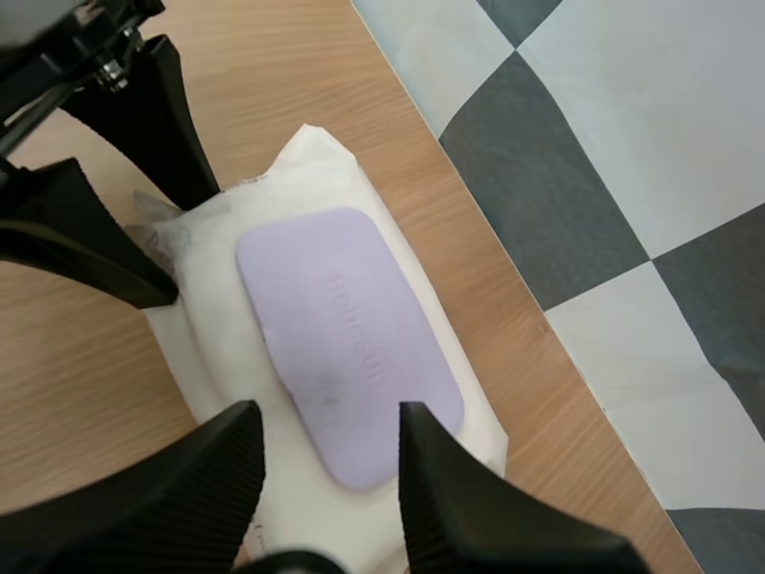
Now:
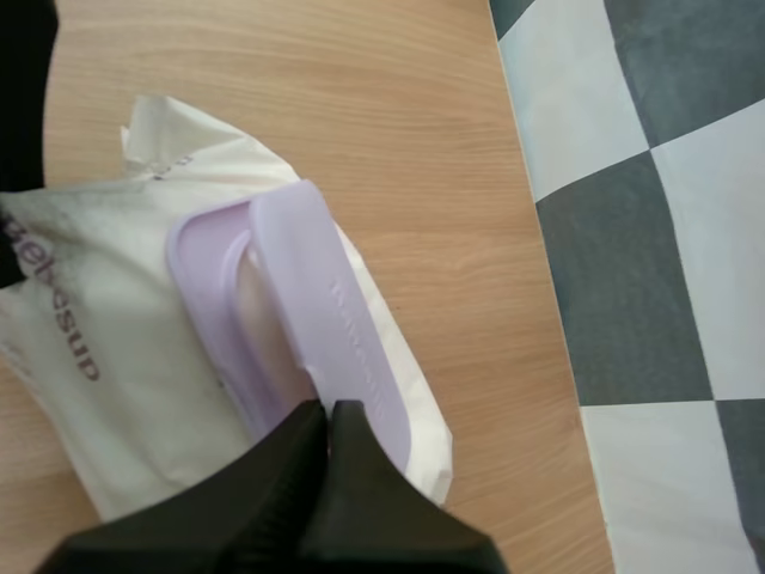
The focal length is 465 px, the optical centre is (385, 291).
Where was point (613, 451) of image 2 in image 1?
[586, 341]
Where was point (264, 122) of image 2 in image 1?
hidden
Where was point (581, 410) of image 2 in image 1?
[546, 315]
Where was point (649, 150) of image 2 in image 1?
[515, 50]
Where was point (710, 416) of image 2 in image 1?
[653, 276]
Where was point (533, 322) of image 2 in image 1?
[472, 250]
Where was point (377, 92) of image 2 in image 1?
[244, 87]
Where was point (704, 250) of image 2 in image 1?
[594, 125]
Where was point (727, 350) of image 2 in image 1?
[645, 210]
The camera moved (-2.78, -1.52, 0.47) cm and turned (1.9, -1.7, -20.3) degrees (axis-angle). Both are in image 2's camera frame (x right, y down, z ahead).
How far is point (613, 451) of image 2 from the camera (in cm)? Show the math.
Match in image 1: (586, 341)
Lens distortion: small
Without the rotation = (586, 341) rotated by (-1.9, 1.7, 20.3) degrees = (570, 428)
Parallax in x = 570 - 613 = -43 px
Pixels from centre = 570 - 385 = 185 px
Depth = (focal length × move right - pixels from centre × move ahead) / parallax = (465 × (-2.78) - 185 × 0.47) / (-43) = (-1292.7 - 86.95) / (-43) = -1379.65 / (-43) = 32.1 cm
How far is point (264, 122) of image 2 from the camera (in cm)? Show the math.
Match in image 1: hidden, so can't triangulate
Estimated depth ≈ 26.5 cm
